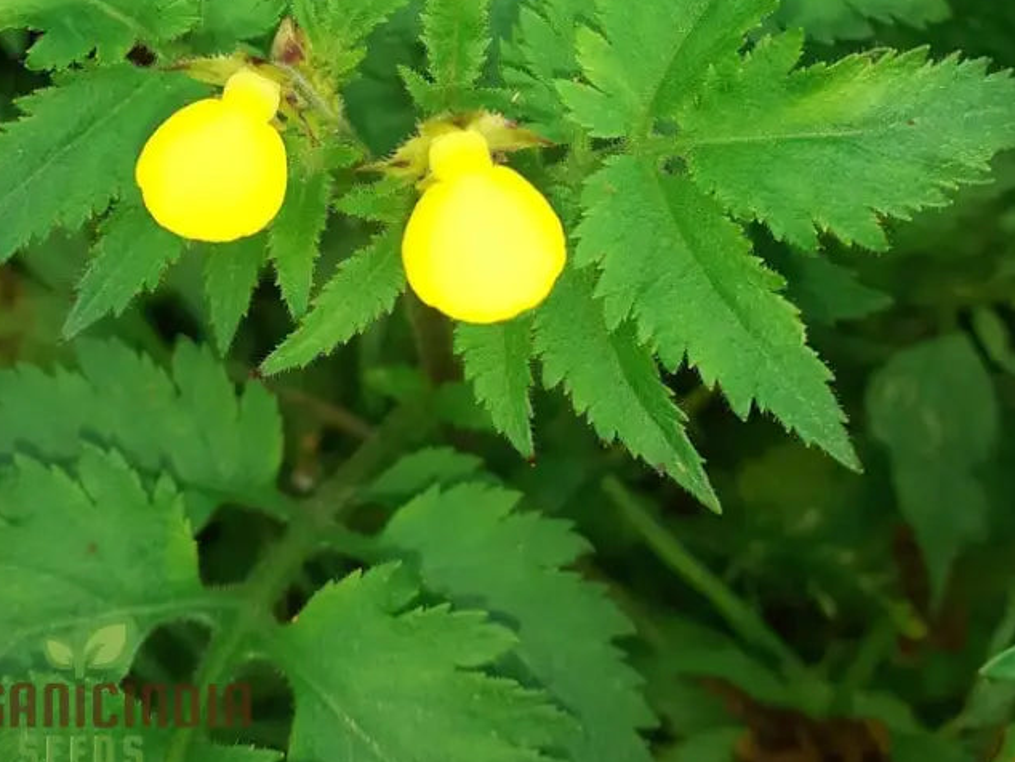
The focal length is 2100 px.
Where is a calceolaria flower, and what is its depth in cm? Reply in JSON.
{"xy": [481, 236], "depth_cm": 16.2}
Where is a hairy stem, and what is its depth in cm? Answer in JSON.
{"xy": [702, 580], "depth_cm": 23.7}
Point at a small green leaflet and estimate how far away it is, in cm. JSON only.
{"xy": [104, 415], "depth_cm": 22.4}
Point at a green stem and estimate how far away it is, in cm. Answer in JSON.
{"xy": [295, 557], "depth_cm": 22.2}
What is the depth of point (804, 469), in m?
0.25
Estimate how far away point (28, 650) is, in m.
0.21
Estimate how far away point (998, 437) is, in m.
0.25
